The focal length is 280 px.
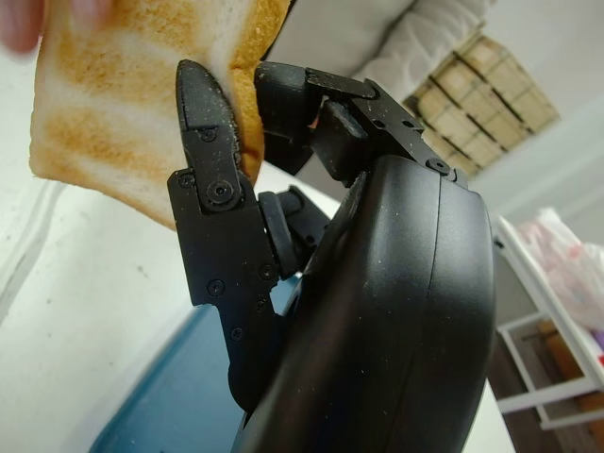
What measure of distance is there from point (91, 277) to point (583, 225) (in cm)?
420.1

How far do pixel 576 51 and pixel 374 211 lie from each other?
12.359 feet

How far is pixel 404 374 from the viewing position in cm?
5.3

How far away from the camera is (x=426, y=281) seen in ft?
0.198

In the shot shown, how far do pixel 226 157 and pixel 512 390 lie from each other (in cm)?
257.7

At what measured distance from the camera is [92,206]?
0.262 m

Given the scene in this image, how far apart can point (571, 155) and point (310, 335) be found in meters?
4.093

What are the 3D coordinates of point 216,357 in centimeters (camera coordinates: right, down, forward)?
(-6.5, 11.2, 23.8)

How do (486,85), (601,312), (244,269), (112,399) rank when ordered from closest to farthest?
(244,269)
(112,399)
(601,312)
(486,85)

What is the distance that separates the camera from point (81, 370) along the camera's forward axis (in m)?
0.185

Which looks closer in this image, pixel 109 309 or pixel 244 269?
pixel 244 269

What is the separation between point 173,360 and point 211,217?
0.196m

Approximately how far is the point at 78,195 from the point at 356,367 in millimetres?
300

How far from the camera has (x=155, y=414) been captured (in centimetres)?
19.1

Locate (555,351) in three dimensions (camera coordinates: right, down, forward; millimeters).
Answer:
(2162, 1064, 2299)

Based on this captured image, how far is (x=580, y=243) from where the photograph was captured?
1197 mm

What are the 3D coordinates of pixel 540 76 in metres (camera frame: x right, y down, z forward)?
(2.285, -1.356, 2.584)

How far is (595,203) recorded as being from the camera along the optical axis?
2906 millimetres

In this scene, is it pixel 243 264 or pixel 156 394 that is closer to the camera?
pixel 243 264

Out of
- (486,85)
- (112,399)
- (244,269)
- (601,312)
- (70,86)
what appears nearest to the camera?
(244,269)

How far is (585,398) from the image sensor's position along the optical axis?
80.45 inches

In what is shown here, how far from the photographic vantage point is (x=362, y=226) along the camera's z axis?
64 mm

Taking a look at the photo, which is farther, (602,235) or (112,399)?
(602,235)
